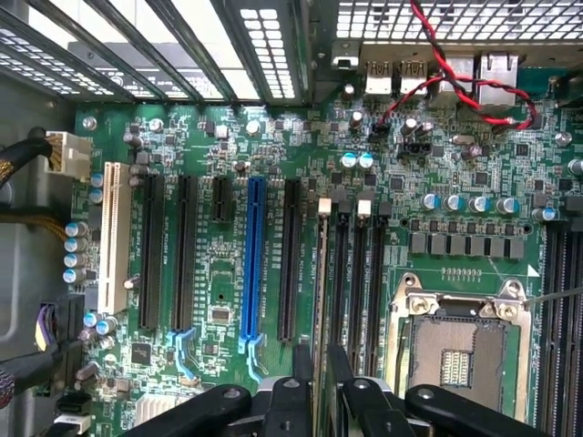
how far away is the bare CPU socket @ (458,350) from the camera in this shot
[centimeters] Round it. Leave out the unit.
20
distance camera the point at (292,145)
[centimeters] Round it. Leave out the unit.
21
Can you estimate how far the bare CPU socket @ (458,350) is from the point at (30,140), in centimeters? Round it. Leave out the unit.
24
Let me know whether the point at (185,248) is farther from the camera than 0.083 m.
Yes
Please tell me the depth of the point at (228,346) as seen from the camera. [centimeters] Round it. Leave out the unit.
21
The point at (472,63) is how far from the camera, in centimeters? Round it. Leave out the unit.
17
